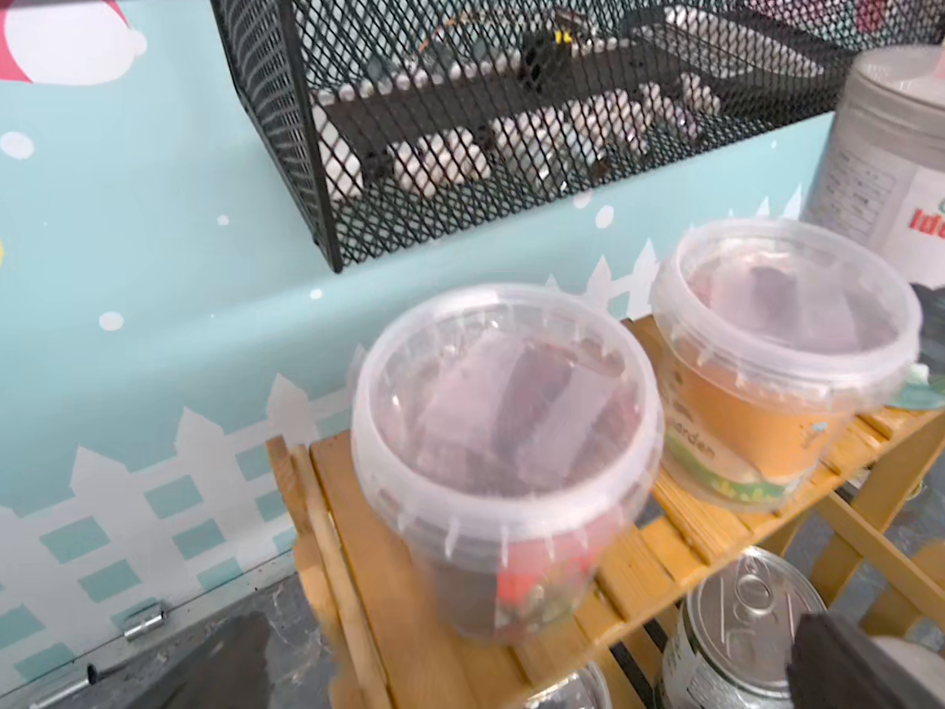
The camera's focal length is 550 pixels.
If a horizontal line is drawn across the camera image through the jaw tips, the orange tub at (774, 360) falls above it.
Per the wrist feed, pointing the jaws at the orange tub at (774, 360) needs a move up.
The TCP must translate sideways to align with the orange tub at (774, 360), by 6 cm to the right.
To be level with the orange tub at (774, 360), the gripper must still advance 5 cm.
